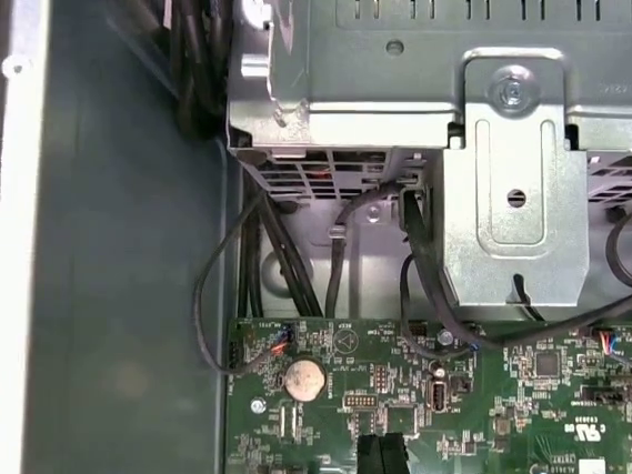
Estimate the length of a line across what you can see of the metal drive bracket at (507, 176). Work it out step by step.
Physical size ≈ 4.8 cm
Opposite edges: (443, 176), (585, 176)
Apparent size = 585 − 443 = 142 px
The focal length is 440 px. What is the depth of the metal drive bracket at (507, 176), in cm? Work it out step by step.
Depth = focal length × physical size ÷ apparent size = 440 × 4.8 ÷ 142 = 14.9 cm
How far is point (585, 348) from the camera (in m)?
0.224
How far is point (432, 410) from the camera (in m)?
0.210
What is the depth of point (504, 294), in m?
0.145
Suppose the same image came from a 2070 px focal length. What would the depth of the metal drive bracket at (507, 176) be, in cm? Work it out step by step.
Depth = focal length × physical size ÷ apparent size = 2070 × 4.8 ÷ 142 = 70.0 cm
